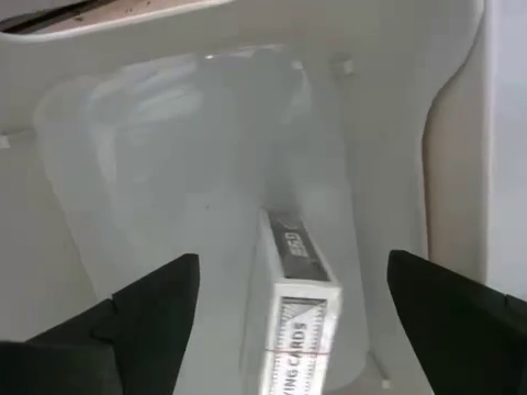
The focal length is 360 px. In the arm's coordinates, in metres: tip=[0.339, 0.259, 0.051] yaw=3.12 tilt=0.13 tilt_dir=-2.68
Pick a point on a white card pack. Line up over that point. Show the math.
White card pack: at (296, 307)
Spot straight below the gripper: (291, 263)
Error right in the image ≈ -0.003 m
Error up in the image ≈ 0.000 m
Image right, in the arm's axes = (cos(yaw), sin(yaw)) = (cos(3.12), sin(3.12)) = (-1.000, 0.022)
Image up, in the arm's axes = (-sin(yaw), cos(yaw)) = (-0.022, -1.000)
Move = error right · image right + error up · image up = -0.003 · (-1.000, 0.022) + 0.000 · (-0.022, -1.000) = (0.003, 0.000) m
Goal = tip + move = (0.339, 0.259) + (0.003, 0.000) = (0.342, 0.259) m
Distance to move = √(0.003² + 0.000²) = 0.003 m
Lined up before the move (within 0.02 m)? 0.003 < 0.02, so yes
